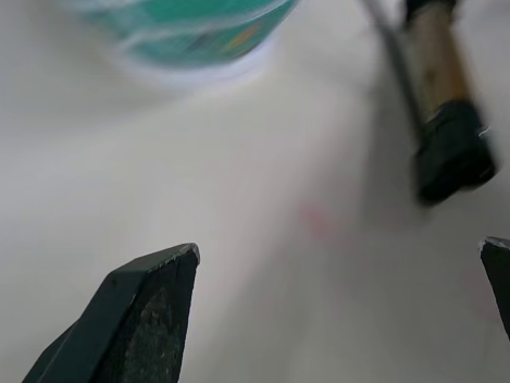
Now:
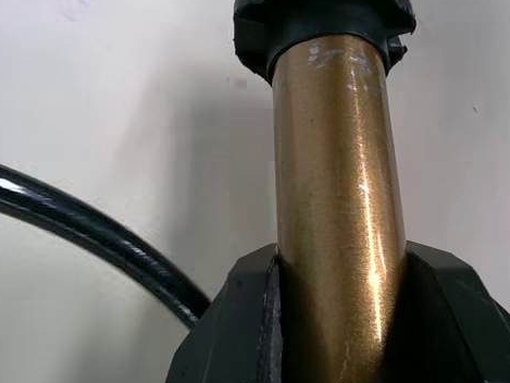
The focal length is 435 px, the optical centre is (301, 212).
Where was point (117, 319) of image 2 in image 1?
[335, 61]
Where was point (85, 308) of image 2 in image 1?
[324, 55]
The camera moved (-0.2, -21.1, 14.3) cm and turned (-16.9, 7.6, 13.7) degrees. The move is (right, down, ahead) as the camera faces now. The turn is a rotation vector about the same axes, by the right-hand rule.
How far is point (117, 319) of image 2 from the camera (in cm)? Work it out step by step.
In image 1: (335, 61)
Lens distortion: small
Corrected for the turn = (335, 61) rotated by (16.9, -7.6, -13.7) degrees = (218, -102)
Disparity in y = -102 - 319 = -421 px
Pixels from centre = -102 - 212 = -314 px
Depth = (focal length × move down - pixels from centre × move ahead) / disparity = (435 × (-21.1) - (-314) × 14.3) / (-421) = (-9178.5 - (-4490.2)) / (-421) = -4688.3 / (-421) = 11.1 cm
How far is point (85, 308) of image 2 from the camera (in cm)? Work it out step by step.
In image 1: (324, 55)
Lens distortion: small
Corrected for the turn = (324, 55) rotated by (16.9, -7.6, -13.7) degrees = (203, -108)
Disparity in y = -108 - 308 = -416 px
Pixels from centre = -108 - 212 = -320 px
Depth = (focal length × move down - pixels from centre × move ahead) / disparity = (435 × (-21.1) - (-320) × 14.3) / (-416) = (-9178.5 - (-4576)) / (-416) = -4602.5 / (-416) = 11.1 cm
